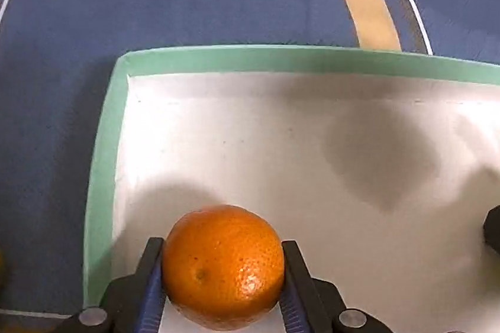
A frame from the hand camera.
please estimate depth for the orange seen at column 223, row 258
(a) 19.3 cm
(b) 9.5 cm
b
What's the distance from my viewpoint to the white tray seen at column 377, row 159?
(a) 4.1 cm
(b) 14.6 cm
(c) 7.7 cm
b
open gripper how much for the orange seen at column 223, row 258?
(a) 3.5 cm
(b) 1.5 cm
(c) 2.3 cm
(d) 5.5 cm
a
